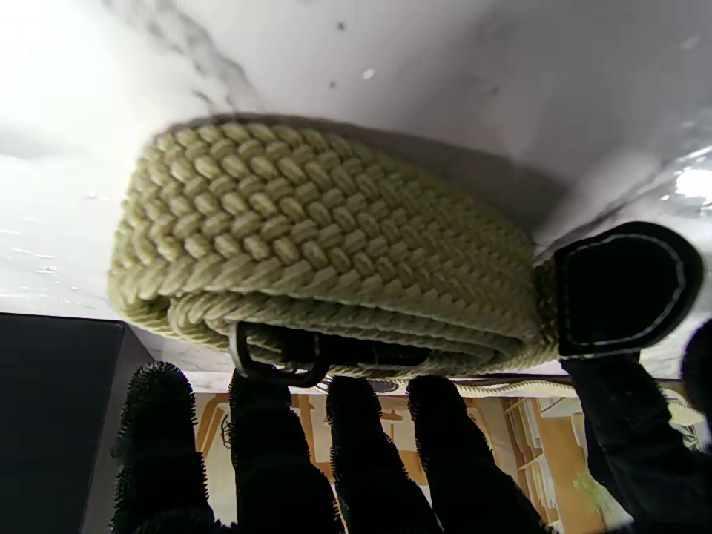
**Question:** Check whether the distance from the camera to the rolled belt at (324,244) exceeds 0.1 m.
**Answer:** no

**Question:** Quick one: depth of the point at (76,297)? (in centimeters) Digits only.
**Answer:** 17.2

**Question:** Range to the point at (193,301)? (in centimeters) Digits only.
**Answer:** 7.1

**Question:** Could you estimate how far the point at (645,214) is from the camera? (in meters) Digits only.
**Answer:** 0.104

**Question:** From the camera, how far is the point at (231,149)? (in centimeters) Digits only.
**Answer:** 6.7

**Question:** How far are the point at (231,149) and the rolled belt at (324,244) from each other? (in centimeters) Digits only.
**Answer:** 2.2

